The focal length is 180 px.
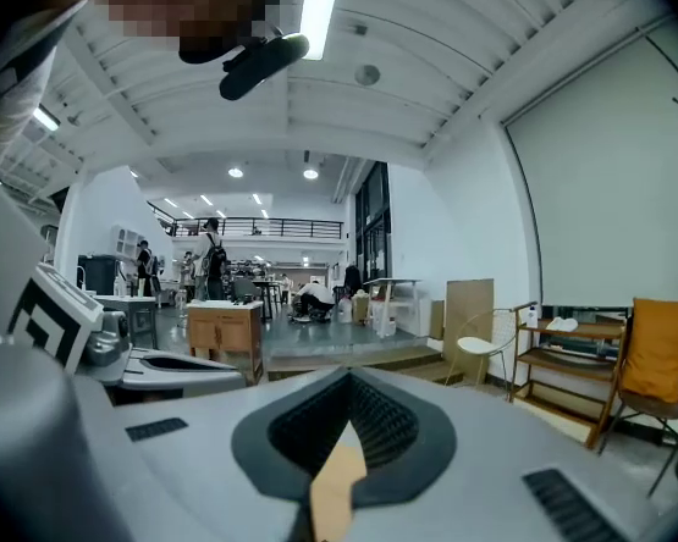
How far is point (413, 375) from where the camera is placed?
151.5 centimetres

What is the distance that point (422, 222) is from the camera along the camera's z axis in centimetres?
253.9

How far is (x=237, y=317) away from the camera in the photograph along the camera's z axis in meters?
1.428

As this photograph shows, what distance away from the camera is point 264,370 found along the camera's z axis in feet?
5.651

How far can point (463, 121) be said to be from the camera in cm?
146.3

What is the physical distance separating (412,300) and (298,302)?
7.142 feet

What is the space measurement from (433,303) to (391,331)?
67.5 centimetres

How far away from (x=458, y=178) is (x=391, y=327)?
2.076 meters

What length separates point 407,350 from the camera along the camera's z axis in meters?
1.936

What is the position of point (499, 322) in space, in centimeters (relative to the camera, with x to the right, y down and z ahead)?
(144.7, 46.9, 128.8)

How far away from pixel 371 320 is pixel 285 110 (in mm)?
3048

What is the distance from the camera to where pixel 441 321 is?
1993 millimetres

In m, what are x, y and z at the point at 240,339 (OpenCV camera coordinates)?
(-0.849, 0.582, 1.412)

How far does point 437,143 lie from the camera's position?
193.0cm

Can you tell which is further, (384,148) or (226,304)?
(384,148)

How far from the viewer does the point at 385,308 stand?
2203mm

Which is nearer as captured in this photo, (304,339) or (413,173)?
(304,339)

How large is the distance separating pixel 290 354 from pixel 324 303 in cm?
160.4

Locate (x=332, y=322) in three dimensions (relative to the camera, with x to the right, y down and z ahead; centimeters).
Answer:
(-11.8, 96.3, 331.6)

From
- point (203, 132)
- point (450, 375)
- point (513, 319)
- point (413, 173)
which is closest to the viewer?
point (513, 319)

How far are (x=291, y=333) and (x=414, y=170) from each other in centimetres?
320.8

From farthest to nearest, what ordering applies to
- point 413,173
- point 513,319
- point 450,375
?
point 413,173 → point 450,375 → point 513,319
